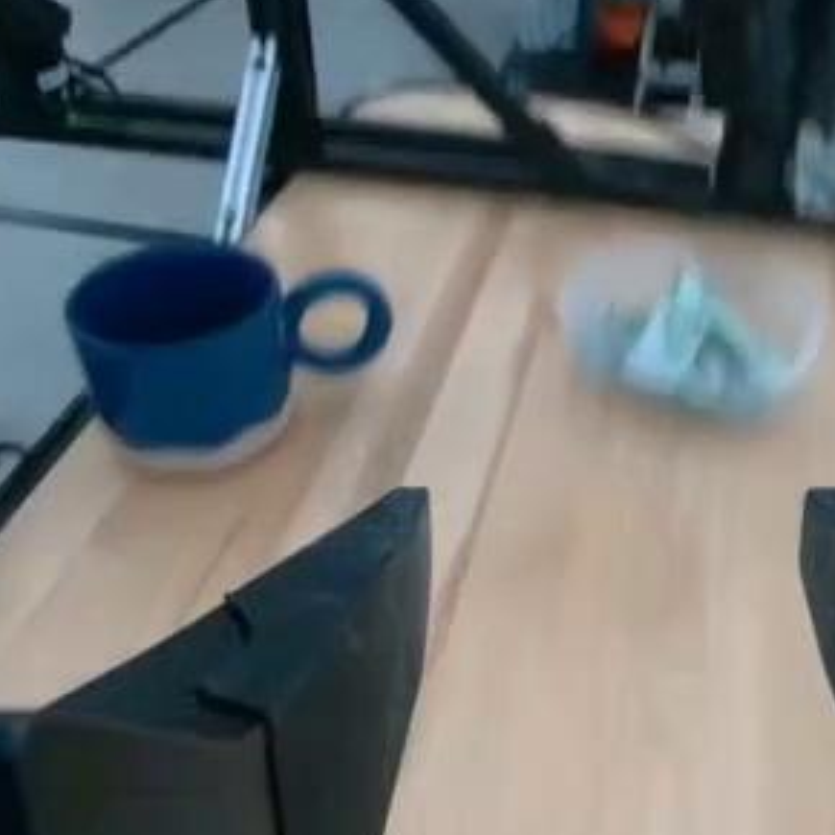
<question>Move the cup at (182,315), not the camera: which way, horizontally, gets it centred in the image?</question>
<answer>right</answer>
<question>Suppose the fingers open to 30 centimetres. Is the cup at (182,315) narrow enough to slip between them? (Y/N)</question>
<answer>Y</answer>
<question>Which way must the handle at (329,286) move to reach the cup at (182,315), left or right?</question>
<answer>left</answer>
